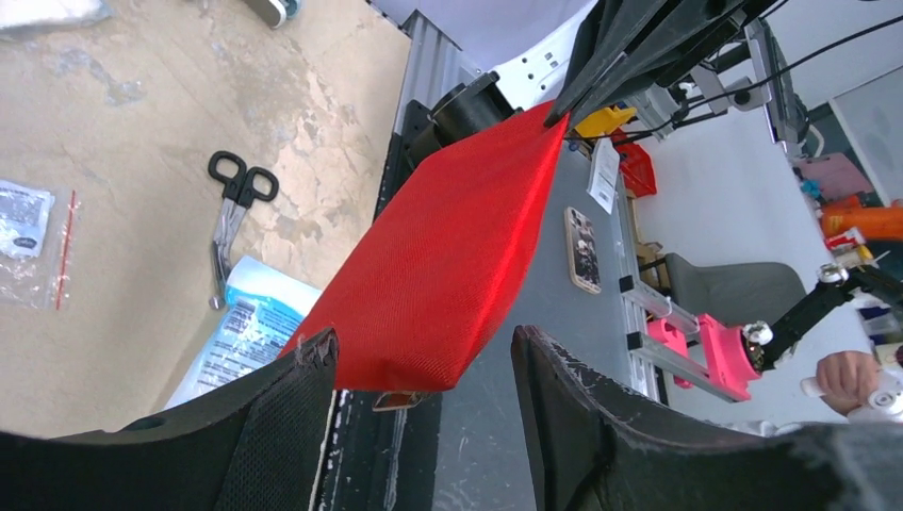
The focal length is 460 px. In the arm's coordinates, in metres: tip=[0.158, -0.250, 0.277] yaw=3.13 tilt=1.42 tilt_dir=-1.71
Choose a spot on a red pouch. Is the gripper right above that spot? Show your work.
Red pouch: pixel (415, 302)
Spot straight below the gripper: (434, 337)
Offset right in the image ≈ 0.000 m
Offset up in the image ≈ 0.016 m
Image right, in the arm's axes = (cos(yaw), sin(yaw)) = (cos(3.13), sin(3.13)) = (-1.000, 0.012)
Image up, in the arm's axes = (-sin(yaw), cos(yaw)) = (-0.012, -1.000)
Move = offset right × image right + offset up × image up = 0.000 × (-1.000, 0.012) + 0.016 × (-0.012, -1.000) = (0.000, -0.016) m
New position = tip + move = (0.158, -0.250) + (0.000, -0.016) = (0.158, -0.266) m
Length of the move = √(0.000² + (-0.016)²) = 0.016 m
Lined up (within 0.02 m)? 0.016 < 0.02, so yes
